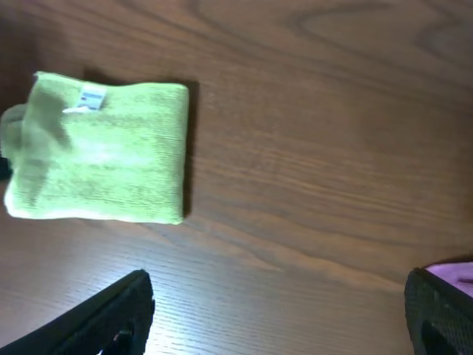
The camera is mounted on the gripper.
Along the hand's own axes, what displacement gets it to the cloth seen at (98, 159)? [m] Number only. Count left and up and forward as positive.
[0.163, -0.036, 0.199]
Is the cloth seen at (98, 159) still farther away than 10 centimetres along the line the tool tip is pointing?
yep
